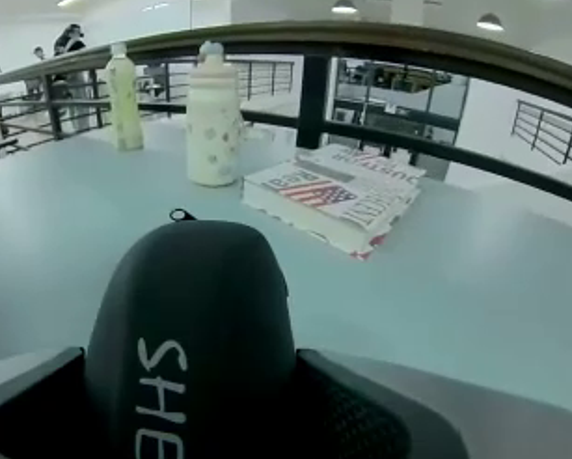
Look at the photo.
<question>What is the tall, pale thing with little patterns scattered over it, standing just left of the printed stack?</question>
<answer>A patterned drink bottle</answer>
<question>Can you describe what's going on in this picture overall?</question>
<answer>A pale table stands beside a dark railing in a bright indoor space with white walls and hanging lamps. Two bottles and a stack of printed books or papers sit on it, with a dark object bearing white lettering close to the camera. In the background, people can be seen at the upper left.</answer>
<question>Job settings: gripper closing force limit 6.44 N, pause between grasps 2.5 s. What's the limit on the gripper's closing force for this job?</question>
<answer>The gripper's closing force is limited to 6.44 N.</answer>
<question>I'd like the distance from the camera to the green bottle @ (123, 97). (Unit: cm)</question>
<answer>approximately 46.1 centimetres</answer>
